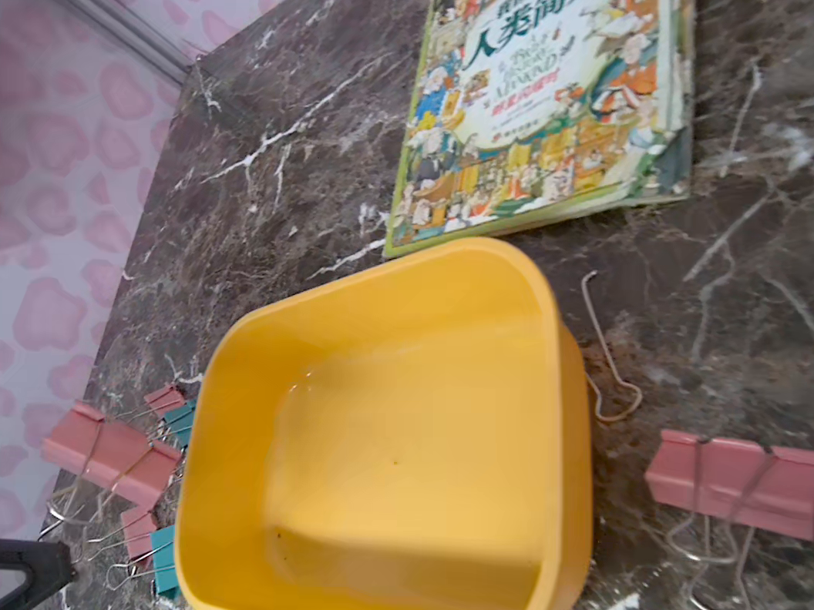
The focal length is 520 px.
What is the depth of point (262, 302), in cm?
44.9
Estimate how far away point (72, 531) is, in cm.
57.4
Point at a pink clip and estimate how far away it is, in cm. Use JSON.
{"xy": [779, 506], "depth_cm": 17.0}
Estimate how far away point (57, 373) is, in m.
0.678
